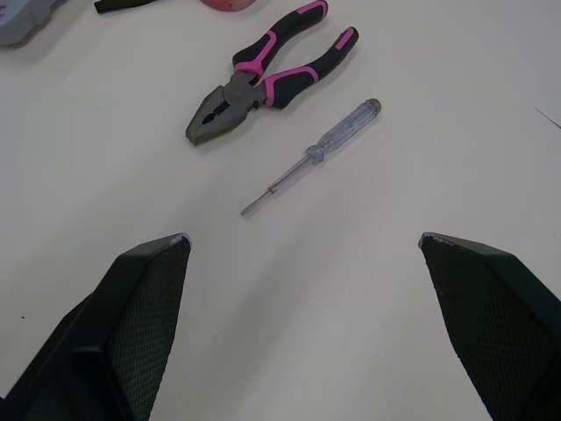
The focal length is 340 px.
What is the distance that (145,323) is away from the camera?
0.069 metres

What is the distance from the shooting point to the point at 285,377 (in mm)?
192

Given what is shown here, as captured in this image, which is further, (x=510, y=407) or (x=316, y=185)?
(x=316, y=185)

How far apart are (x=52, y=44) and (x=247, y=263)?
0.616ft

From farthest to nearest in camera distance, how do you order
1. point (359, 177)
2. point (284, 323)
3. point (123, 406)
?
point (359, 177) → point (284, 323) → point (123, 406)

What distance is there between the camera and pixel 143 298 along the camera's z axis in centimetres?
6.8

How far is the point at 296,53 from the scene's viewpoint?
25.7 centimetres

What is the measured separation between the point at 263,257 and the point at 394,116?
151 mm

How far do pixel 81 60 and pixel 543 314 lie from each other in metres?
0.263

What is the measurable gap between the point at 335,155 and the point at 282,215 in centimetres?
5.9

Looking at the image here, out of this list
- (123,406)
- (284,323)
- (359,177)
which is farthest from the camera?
(359,177)

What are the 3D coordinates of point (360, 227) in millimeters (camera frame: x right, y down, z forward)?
(55, 10, 231)

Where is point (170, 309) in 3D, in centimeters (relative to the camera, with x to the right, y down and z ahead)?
(-2.7, 2.4, 8.5)

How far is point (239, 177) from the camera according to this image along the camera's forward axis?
0.221 meters

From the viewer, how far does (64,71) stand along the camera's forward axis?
214mm

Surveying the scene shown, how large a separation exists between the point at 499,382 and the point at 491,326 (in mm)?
11

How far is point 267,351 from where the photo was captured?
0.194 metres

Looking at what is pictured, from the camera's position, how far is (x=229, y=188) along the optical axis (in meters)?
0.217

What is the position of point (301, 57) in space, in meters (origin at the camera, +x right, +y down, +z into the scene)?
(0.016, -0.118, 0.257)

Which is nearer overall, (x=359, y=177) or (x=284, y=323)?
(x=284, y=323)

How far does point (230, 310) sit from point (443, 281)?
13.4 centimetres

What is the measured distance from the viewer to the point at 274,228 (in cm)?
21.7
